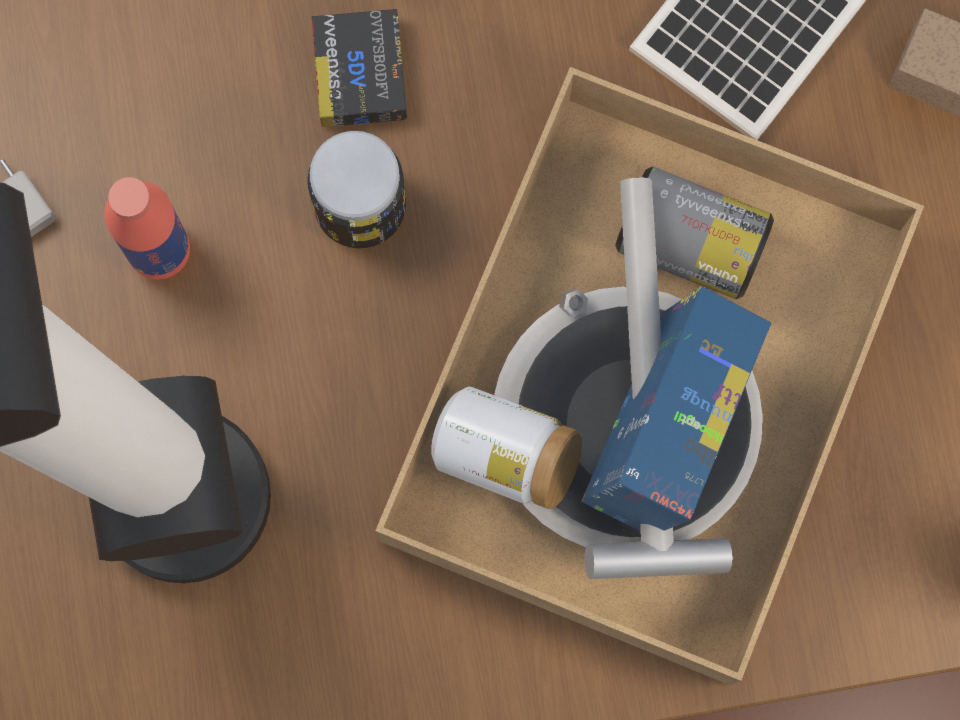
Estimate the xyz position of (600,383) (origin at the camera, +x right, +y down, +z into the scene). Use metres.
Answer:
(0.097, 0.019, 1.851)

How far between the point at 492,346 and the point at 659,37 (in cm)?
29.1

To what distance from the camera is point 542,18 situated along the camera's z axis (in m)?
1.92

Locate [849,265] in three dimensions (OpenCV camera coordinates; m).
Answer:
(0.301, -0.077, 1.878)

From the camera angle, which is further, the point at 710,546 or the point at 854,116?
the point at 854,116

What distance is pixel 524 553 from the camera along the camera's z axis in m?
1.83

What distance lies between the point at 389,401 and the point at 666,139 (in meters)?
0.31

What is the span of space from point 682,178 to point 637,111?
68 mm

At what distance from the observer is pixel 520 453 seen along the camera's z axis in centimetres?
174.8

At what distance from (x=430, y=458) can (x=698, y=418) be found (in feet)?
0.79

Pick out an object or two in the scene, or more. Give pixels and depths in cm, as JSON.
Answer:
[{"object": "jar", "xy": [506, 448], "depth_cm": 175.2}, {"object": "can", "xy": [705, 234], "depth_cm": 180.7}]

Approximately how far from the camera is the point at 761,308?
6.140 feet

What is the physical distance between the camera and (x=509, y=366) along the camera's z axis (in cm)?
184.1

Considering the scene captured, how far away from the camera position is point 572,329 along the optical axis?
1.84m

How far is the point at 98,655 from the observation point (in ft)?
5.97

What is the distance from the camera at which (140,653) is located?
1.82m
